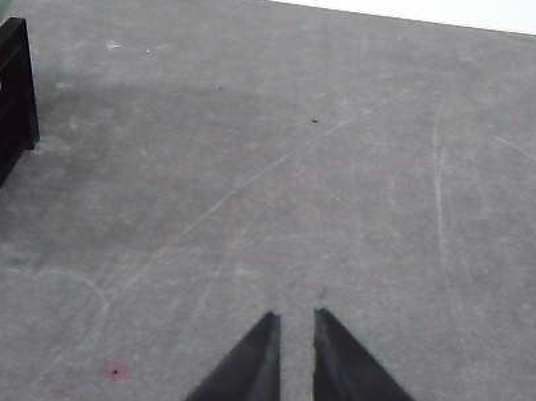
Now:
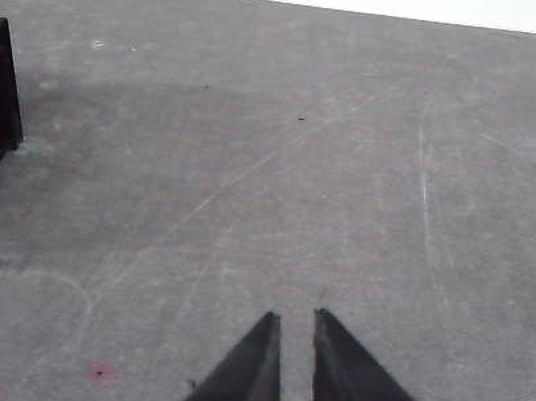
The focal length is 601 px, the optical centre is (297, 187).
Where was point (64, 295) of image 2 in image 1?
[80, 294]
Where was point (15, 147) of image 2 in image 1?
[32, 146]
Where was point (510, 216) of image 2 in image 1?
[524, 220]
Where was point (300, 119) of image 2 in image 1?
[314, 121]
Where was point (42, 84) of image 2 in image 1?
[58, 84]
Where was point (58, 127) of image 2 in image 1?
[74, 127]
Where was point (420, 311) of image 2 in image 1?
[434, 314]
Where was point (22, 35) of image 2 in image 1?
[38, 35]
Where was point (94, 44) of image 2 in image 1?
[109, 45]
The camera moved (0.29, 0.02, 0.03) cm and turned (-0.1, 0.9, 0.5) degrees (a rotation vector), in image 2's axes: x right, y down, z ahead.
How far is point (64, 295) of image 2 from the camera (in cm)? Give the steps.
In image 1: (80, 294)
Lens distortion: small
Corrected for the turn = (80, 294) rotated by (0.1, -0.9, -0.5) degrees = (70, 295)
Disparity in x = 70 - 64 = 6 px, too small to triangulate
Depth ≈ 27.7 cm
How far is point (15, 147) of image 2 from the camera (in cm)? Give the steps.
In image 1: (32, 146)
Lens distortion: small
Corrected for the turn = (32, 146) rotated by (0.1, -0.9, -0.5) degrees = (20, 147)
Disparity in x = 20 - 15 = 5 px, too small to triangulate
Depth ≈ 36.8 cm
